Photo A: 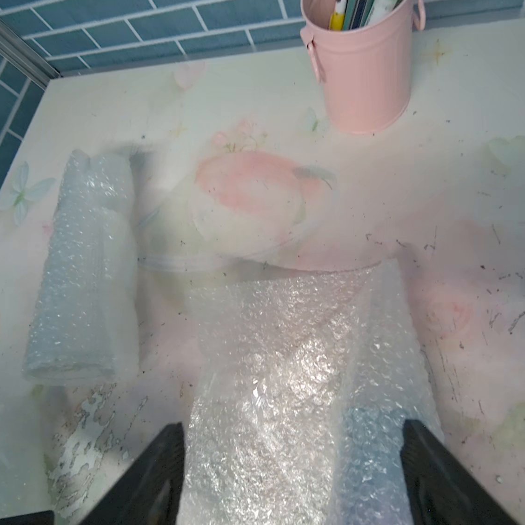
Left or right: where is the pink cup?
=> Right
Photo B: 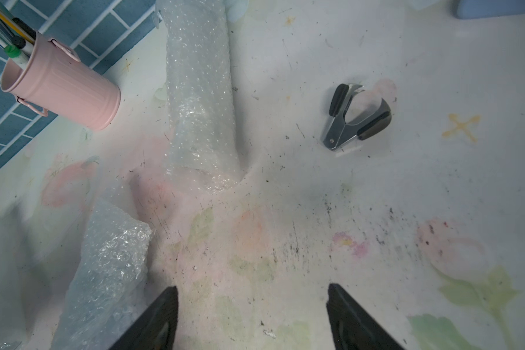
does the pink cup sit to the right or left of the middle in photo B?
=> Left
